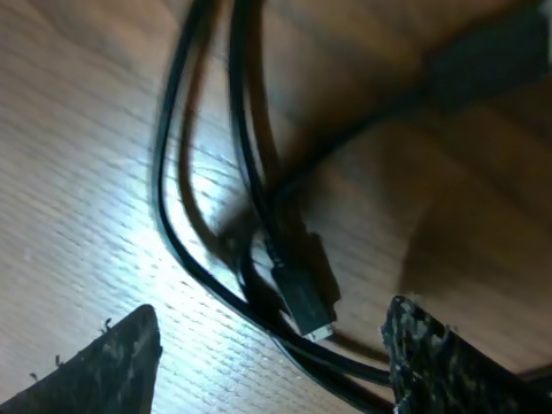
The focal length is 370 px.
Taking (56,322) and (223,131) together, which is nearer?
(223,131)

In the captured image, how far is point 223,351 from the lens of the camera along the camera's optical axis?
0.125 meters

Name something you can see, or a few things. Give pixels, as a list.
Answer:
- looped black cables (255,192)

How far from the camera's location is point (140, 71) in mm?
98

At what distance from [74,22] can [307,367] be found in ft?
0.399

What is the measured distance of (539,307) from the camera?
0.338 feet

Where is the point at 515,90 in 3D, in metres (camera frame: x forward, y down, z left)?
(0.087, -0.027, -0.055)

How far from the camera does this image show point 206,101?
0.098 m

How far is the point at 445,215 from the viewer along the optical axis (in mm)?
99

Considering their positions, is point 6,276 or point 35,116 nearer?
point 35,116

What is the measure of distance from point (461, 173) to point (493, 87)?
0.021 m

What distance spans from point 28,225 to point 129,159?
47 mm

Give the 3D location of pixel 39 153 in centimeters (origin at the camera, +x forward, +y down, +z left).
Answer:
(11.1, -1.6, 7.2)

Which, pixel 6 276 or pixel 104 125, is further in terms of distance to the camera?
pixel 6 276

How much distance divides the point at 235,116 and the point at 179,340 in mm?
79

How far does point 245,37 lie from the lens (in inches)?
3.60

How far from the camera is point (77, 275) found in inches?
4.89

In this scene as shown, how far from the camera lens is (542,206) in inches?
3.72
